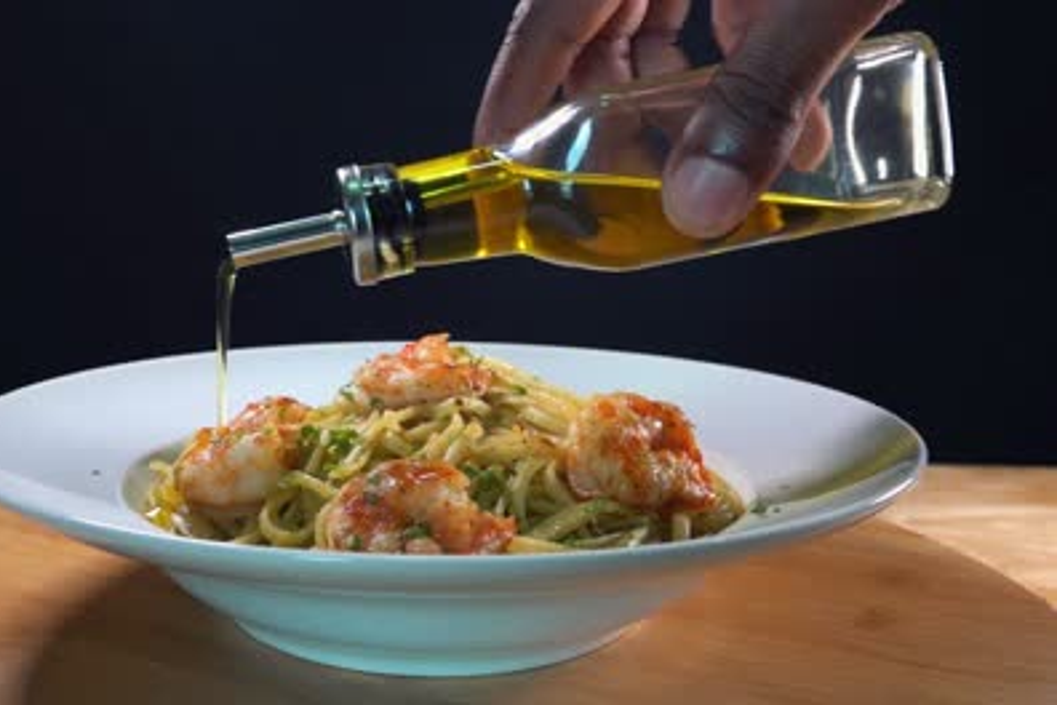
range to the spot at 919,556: 69.1 cm.
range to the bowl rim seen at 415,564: 51.2 cm.
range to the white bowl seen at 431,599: 54.7 cm.
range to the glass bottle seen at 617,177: 63.5 cm.
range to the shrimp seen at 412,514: 59.3 cm.
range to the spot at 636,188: 63.0 cm.
